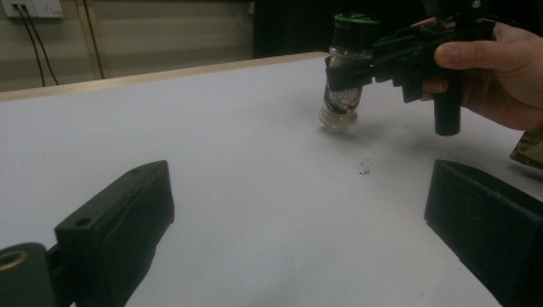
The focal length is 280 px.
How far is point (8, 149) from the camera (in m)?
0.236
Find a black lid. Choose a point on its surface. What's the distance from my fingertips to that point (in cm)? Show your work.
Where the fingertips would meet: at (295, 172), depth ≈ 11.4 cm
Black lid: at (356, 27), depth ≈ 24.2 cm
Forward = object depth − fingertip depth = 24.2 − 11.4 = 12.8 cm
Right of the fingertips ≈ 6.5 cm
Down from the fingertips ≈ -11.8 cm
Straight-line distance = √(forward² + right² + down²) = √(12.8² + 6.5² + (-11.8)²) = 18.6 cm
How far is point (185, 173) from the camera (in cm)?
23.1
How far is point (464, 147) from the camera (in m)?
0.317
